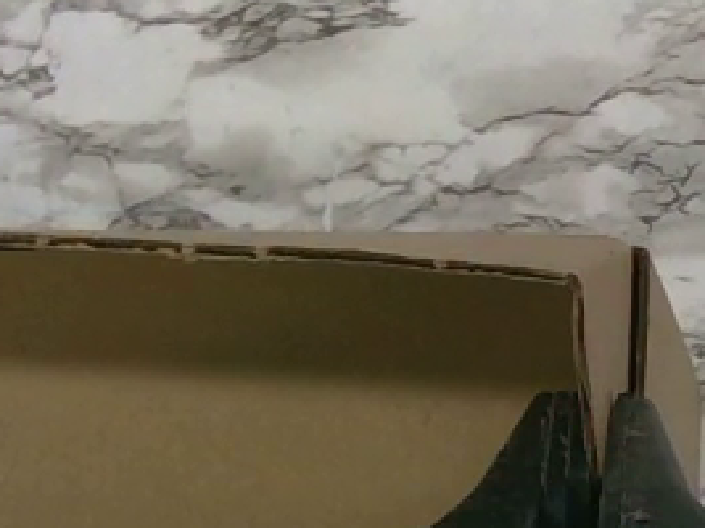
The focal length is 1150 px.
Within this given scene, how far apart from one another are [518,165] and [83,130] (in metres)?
0.149

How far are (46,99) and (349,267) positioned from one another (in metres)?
0.270

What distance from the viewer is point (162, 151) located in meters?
0.403

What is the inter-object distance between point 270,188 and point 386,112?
45 mm

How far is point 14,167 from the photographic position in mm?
420

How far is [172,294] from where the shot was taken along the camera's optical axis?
0.184m

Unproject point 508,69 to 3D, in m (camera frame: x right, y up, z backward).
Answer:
(0.050, 0.063, -0.370)

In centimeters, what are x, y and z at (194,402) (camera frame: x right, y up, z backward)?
(-2.2, -2.1, -18.2)

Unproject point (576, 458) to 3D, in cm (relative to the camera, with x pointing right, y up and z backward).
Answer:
(2.3, -2.0, -11.8)

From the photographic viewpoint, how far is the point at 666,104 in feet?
1.147

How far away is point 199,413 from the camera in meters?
0.181

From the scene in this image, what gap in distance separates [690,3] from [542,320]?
0.728 feet

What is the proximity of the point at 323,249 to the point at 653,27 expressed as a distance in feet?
0.701

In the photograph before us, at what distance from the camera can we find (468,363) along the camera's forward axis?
171 millimetres

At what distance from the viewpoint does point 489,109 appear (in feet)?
1.210

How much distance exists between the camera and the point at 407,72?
0.381m

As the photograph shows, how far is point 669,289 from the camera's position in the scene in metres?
0.337

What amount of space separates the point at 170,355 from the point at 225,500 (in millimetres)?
23
